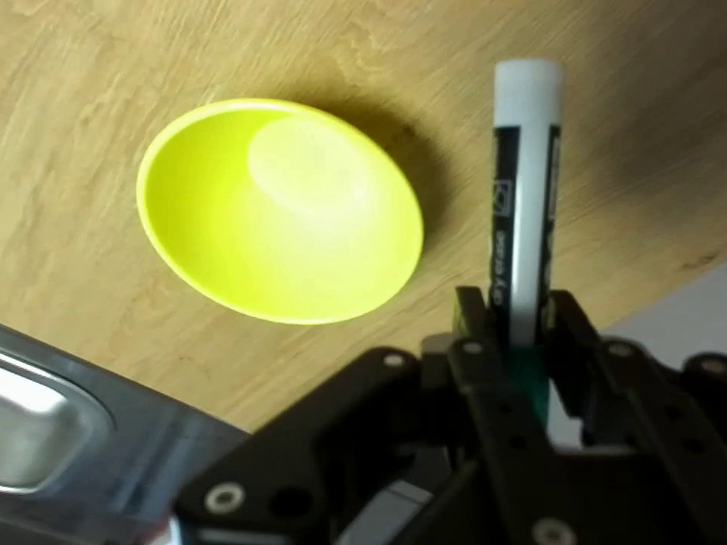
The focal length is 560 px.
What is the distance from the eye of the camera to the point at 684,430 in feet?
0.291

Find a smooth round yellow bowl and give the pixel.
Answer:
(217,210)

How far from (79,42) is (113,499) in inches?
25.90

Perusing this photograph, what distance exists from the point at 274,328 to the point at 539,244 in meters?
0.400

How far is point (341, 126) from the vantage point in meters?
0.304

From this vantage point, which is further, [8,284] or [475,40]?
[8,284]

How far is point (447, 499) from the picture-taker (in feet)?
0.277

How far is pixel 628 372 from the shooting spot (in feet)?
0.374

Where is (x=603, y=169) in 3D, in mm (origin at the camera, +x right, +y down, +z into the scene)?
(165, -71, 372)

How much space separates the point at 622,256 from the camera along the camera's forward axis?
42.1 cm

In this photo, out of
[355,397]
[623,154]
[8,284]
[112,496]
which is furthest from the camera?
[112,496]

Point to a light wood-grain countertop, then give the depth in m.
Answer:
(26, 152), 0.412 m

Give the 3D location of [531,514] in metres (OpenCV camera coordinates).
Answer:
(0.022, 0.031, 0.070)

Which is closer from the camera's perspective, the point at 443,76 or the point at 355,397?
the point at 355,397

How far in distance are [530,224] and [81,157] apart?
0.370m

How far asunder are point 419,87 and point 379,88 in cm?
2.5

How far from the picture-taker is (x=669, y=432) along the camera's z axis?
0.088 m

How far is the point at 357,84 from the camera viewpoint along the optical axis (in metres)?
0.352

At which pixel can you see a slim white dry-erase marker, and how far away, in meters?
(528, 189), 0.137 meters

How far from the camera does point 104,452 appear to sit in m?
0.707
